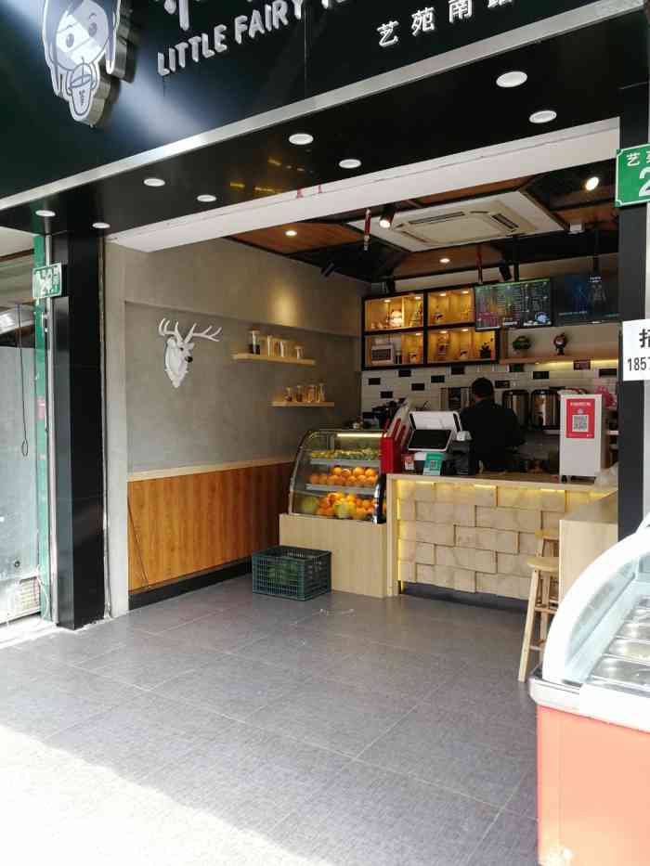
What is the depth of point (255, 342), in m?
5.614
